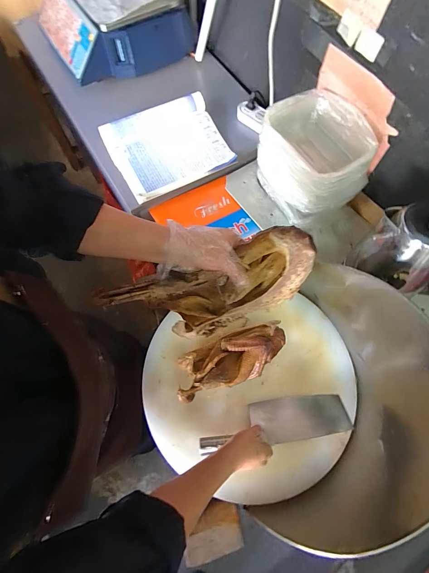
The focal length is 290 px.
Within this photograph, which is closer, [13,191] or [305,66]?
[13,191]

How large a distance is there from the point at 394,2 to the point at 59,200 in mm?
631

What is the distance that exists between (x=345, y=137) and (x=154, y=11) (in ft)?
2.015

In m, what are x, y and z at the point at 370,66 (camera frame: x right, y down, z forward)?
(0.309, -0.436, 0.572)

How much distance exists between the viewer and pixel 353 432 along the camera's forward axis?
24.95 inches

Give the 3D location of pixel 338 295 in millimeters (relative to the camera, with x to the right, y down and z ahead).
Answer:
(263, 19, 612)

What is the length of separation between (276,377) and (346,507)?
0.254 metres

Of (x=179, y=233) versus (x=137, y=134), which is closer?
(x=179, y=233)

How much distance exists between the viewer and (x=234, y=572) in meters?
1.147

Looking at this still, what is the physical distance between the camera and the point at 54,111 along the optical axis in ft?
4.549

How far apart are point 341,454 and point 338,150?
2.184 feet

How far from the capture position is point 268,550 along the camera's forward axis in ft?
3.856

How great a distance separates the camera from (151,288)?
41.4 centimetres

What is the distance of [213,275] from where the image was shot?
0.429 m

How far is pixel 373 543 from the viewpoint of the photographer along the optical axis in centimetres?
41.0

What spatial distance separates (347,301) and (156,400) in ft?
1.531

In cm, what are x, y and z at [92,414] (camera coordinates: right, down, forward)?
(-11.7, 12.2, 27.6)

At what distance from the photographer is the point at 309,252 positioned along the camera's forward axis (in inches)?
14.96

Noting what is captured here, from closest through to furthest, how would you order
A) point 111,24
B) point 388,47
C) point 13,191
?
point 13,191
point 388,47
point 111,24

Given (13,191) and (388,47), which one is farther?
(388,47)

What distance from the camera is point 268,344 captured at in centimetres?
60.9

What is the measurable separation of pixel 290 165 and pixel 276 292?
0.341 m

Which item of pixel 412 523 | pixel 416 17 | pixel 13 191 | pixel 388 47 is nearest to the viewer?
pixel 13 191
